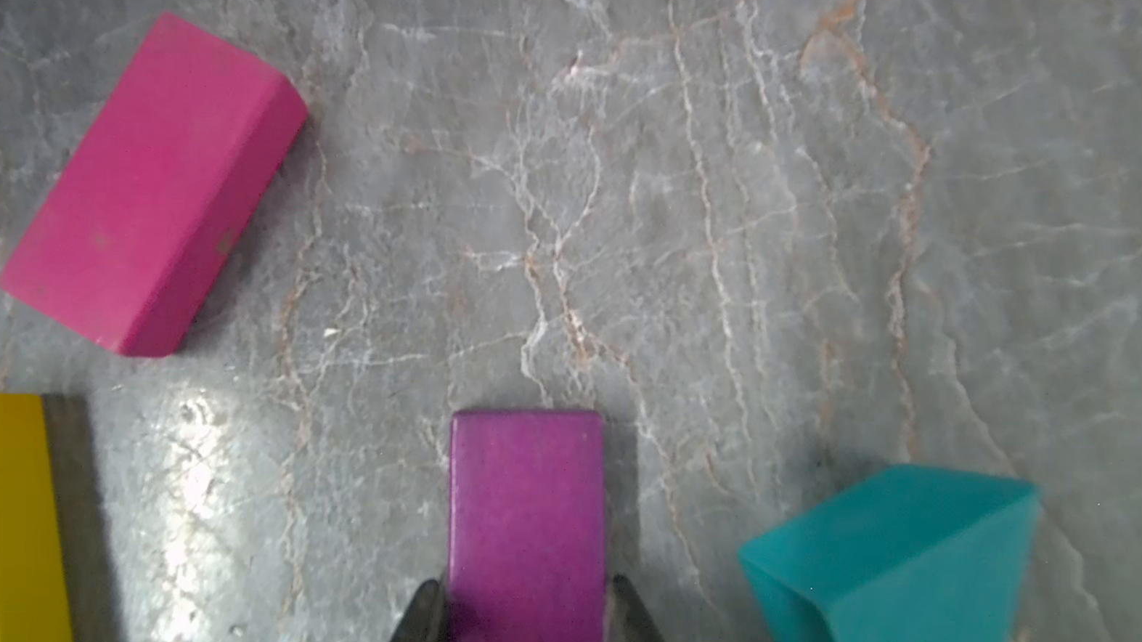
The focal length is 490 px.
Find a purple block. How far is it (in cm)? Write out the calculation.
Pixel: (525, 486)
Edges: (445, 586), (606, 585)
Size in the image = √((606 - 445)² + (586 - 585)²) = 161 px
Actual size ≈ 2.9 cm
Distance from the camera = focal length × actual size / size in the image = 490 × 2.9 / 161 = 8.8 cm
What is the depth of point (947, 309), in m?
0.111
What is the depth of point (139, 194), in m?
0.094
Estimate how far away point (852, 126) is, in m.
0.116
